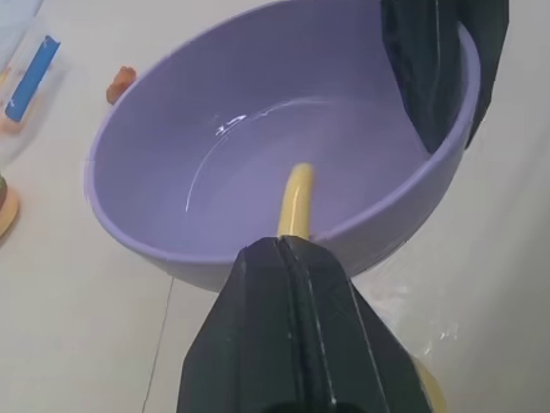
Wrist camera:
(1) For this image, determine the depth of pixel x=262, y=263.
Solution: Approximately 7.7 centimeters
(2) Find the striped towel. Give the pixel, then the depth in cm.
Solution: I can't tell, because I don't see any striped towel.
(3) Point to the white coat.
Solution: This image doesn't seem to have a white coat in it.
